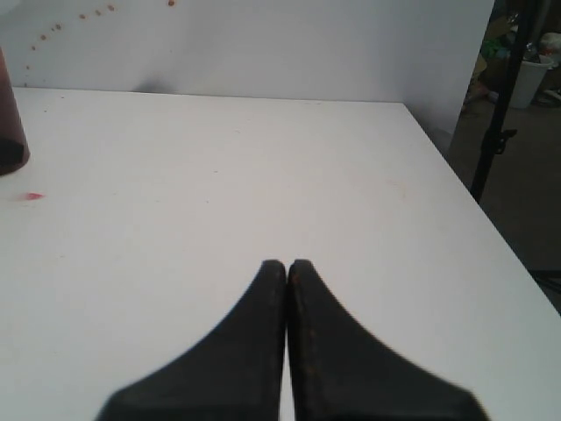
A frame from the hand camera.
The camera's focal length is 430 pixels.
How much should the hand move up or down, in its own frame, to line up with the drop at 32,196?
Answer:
0.083 meters down.
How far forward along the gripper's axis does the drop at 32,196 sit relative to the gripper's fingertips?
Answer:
0.310 meters forward.
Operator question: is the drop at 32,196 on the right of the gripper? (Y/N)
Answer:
N
